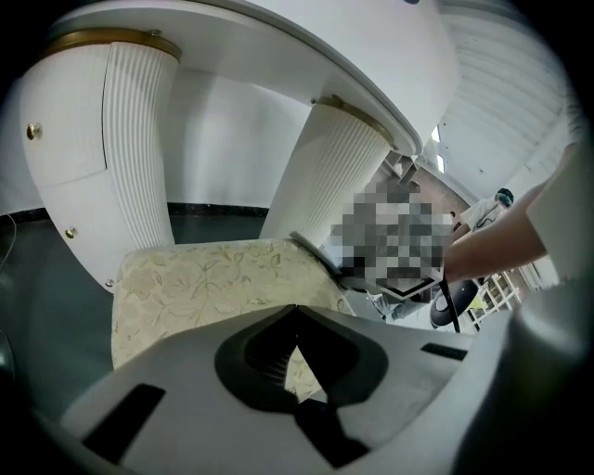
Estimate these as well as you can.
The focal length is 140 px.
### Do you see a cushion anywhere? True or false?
true

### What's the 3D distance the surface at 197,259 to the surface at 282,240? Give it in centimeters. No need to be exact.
15

